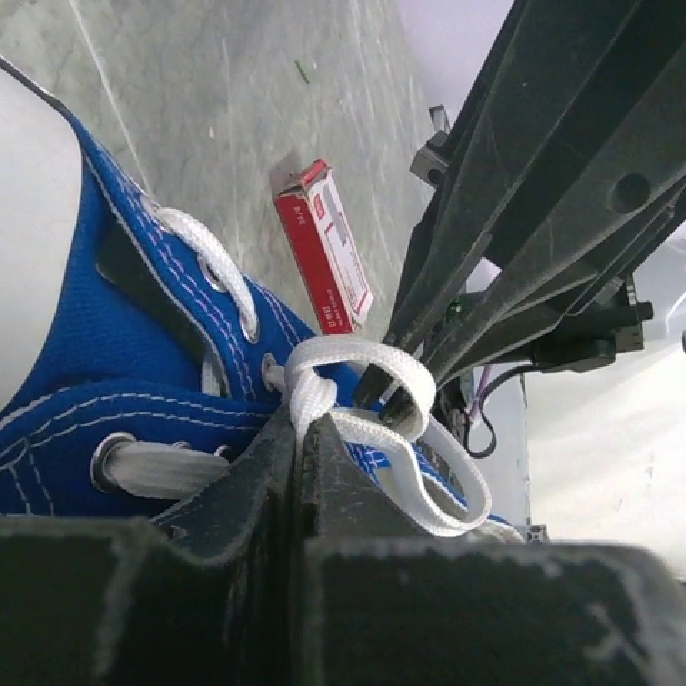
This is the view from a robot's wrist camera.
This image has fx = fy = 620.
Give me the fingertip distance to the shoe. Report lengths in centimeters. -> approximately 7.8 centimeters
